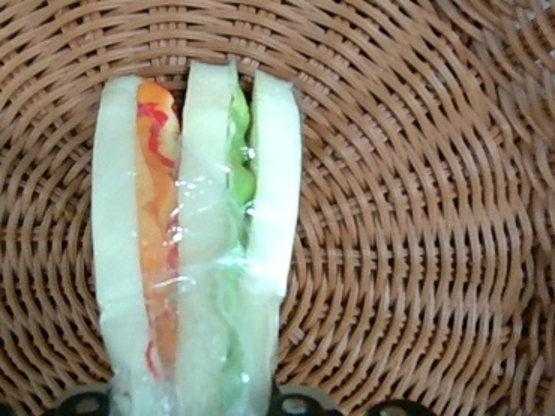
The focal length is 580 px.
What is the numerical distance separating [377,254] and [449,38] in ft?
0.227

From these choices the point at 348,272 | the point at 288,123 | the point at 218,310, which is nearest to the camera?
the point at 218,310

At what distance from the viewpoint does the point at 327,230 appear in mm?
183

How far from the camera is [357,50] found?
17.2 cm

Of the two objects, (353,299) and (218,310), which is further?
(353,299)

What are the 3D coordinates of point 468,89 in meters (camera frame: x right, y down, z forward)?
(0.058, -0.036, 0.177)

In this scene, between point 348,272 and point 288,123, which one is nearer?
point 288,123

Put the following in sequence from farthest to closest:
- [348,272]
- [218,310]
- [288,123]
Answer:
[348,272]
[288,123]
[218,310]

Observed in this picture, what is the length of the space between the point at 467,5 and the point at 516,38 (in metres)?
0.017

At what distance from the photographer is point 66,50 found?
0.566 feet

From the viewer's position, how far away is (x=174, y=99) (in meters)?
0.173

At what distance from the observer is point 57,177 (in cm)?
17.8

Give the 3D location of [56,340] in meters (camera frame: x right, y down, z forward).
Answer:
(-0.072, 0.043, 0.188)

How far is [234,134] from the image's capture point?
6.13 inches

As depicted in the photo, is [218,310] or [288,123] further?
[288,123]

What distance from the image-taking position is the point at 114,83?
16.8 centimetres

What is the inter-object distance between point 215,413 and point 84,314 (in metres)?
0.080

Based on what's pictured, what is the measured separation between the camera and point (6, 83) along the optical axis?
172mm

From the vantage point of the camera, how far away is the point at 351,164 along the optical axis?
17.9cm

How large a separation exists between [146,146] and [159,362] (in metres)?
0.056

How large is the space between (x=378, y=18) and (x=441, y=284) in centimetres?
8.4

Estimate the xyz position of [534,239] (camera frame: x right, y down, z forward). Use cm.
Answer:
(8.1, 1.0, 18.8)

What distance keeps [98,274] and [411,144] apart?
9.9 cm
